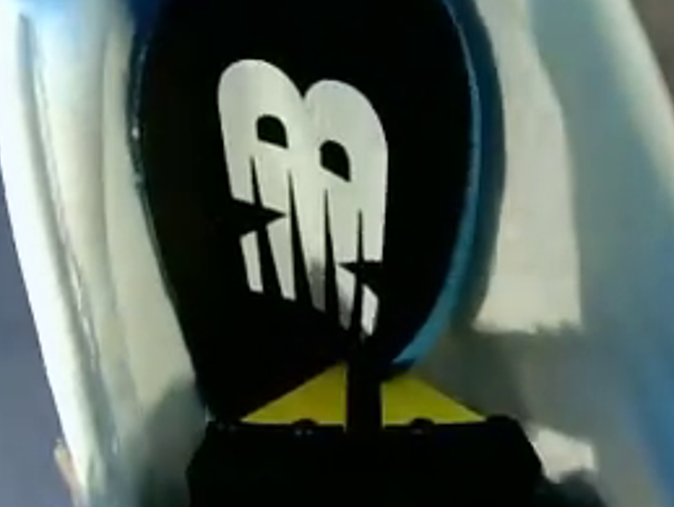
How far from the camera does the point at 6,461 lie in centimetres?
18.7

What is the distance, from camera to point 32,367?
17.1cm

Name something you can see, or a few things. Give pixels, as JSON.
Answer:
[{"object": "black insole", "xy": [305, 152]}]

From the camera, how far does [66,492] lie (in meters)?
0.185

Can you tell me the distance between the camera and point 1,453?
0.186 meters
